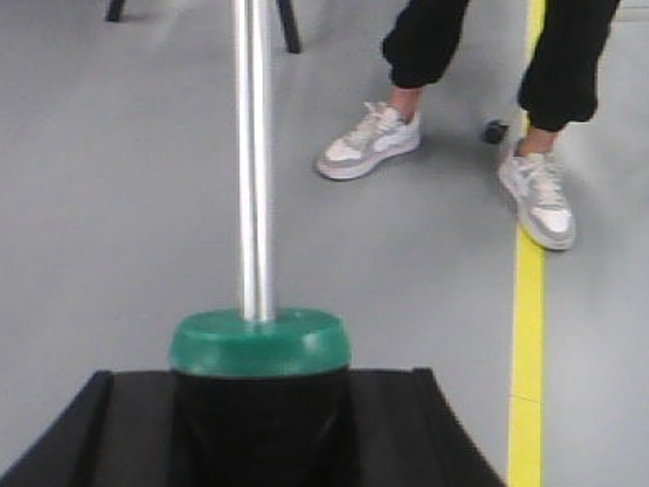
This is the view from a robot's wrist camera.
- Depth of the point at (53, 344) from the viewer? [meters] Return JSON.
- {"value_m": 1.45}
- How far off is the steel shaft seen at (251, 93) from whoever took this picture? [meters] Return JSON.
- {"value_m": 0.12}
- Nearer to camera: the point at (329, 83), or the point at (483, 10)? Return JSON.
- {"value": "point at (329, 83)"}
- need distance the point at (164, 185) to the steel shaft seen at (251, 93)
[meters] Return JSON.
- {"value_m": 1.72}
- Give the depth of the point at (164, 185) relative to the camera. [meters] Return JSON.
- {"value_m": 1.79}
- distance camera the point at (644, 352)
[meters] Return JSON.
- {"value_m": 1.60}
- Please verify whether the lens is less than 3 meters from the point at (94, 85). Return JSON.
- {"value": true}
